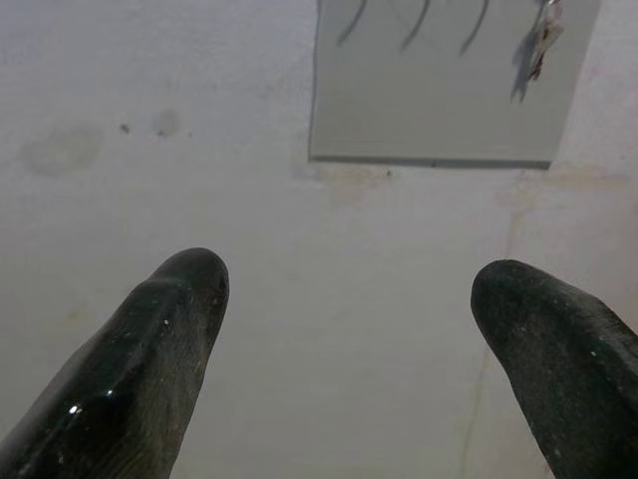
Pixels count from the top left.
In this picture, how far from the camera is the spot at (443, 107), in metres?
0.430 metres

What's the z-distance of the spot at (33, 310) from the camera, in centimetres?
42.5 centimetres

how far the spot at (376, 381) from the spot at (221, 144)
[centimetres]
37.3 centimetres

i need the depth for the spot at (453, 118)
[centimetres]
43.6 centimetres

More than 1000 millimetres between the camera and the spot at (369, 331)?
no

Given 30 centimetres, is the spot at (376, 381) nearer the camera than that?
no

